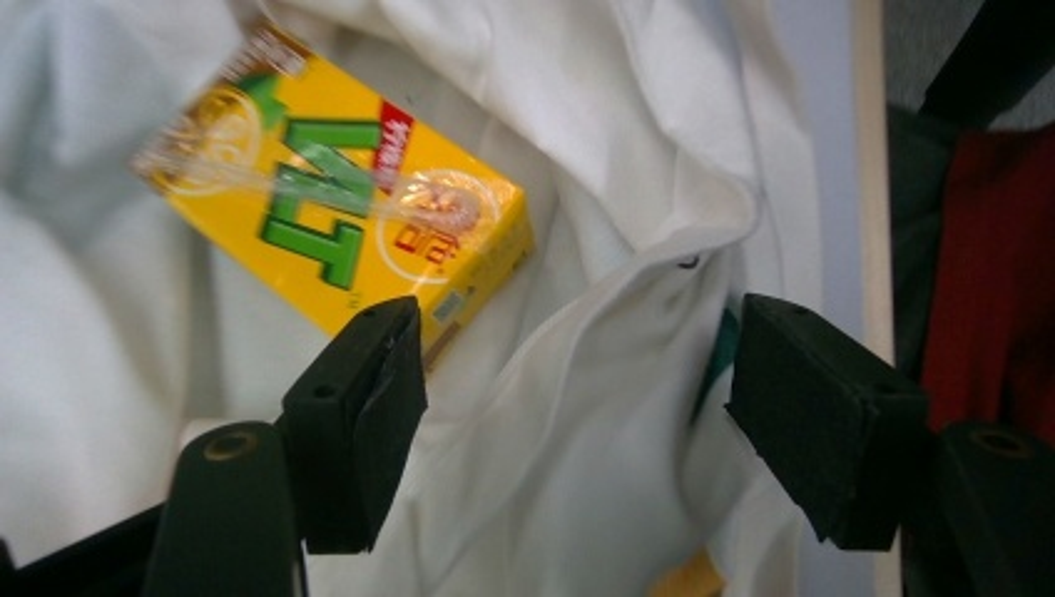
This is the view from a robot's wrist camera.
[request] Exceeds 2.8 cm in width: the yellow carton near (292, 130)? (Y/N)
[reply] Y.
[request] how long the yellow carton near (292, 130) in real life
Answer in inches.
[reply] About 4.2 in.
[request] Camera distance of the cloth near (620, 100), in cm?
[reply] About 17.7 cm.
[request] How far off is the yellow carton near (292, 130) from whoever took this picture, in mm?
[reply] About 161 mm.
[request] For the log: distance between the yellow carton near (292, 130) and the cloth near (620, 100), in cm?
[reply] About 10.3 cm.
